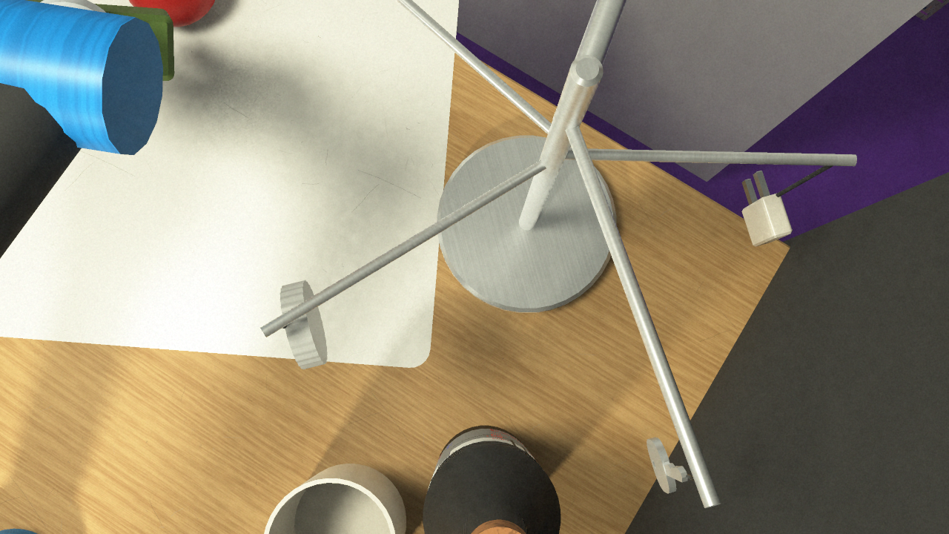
**Question:** I want to know how far the cap at (304, 327) is from the camera.
**Answer:** ~429 mm

**Question:** Depth difference? the surface at (462, 24) vs. the key at (663, 466).
**Answer:** ~1120 mm

**Question:** Estimate the camera's range to the plug at (764, 213).
**Answer:** ~521 mm

**Question:** How far is it from the key at (663, 466) over to the cap at (304, 327)?
**Answer:** ~192 mm

